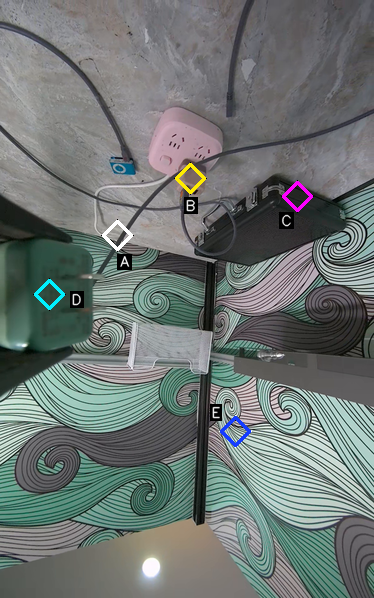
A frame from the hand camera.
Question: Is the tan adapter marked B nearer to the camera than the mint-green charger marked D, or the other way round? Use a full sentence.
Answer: Depth-wise, of the mint-green charger marked D and the tan adapter marked B, the nearer is the mint-green charger.

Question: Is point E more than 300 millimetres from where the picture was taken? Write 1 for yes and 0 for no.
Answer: 1

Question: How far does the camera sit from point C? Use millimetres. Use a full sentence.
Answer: Relative to the camera, point C sits at a depth of 408 millimetres.

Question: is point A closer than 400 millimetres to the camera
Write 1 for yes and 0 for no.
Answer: 0

